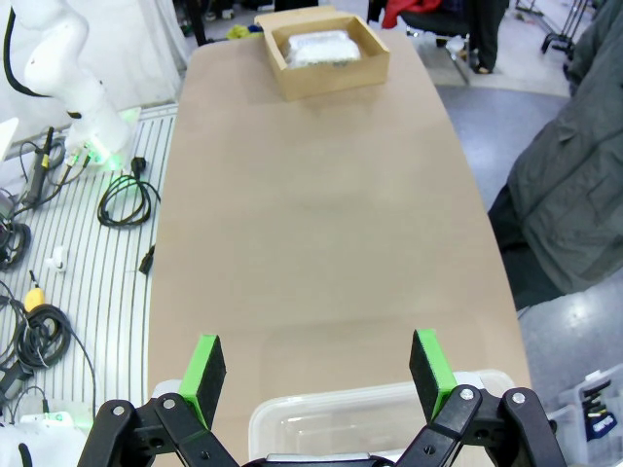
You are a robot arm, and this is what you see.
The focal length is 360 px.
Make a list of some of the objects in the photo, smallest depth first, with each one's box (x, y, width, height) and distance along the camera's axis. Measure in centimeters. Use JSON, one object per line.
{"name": "clear plastic container", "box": [249, 370, 265, 97], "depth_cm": 45.5}
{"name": "coiled black cable", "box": [0, 280, 96, 139], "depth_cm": 60.7}
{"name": "cardboard box", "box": [256, 7, 133, 93], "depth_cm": 71.0}
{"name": "coiled black cable", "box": [0, 222, 31, 48], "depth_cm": 74.1}
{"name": "white plastic-wrapped package", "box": [285, 30, 76, 38], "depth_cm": 74.3}
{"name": "coiled black cable", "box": [97, 175, 64, 53], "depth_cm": 77.4}
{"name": "black chair", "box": [367, 0, 103, 85], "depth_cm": 172.7}

